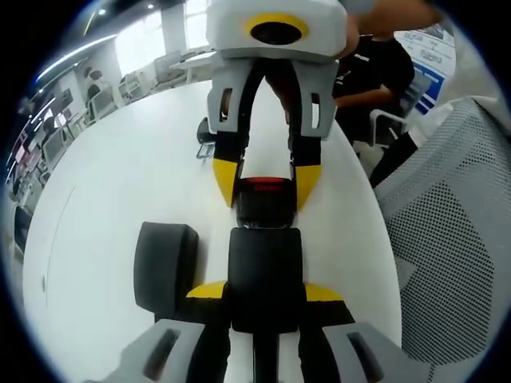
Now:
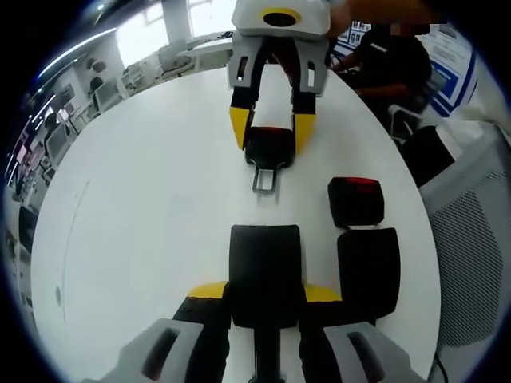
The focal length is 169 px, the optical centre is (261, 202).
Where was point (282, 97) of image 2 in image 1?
hidden
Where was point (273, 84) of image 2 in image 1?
hidden
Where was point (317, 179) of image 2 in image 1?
hidden
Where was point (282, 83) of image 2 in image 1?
hidden
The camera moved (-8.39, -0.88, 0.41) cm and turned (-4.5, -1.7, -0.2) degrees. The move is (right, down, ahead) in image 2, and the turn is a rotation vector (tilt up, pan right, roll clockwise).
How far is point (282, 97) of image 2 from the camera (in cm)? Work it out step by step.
Match in image 1: hidden, so can't triangulate
Depth ≈ 26.2 cm
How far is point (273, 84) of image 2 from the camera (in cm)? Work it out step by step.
Match in image 1: hidden, so can't triangulate
Depth ≈ 29.4 cm
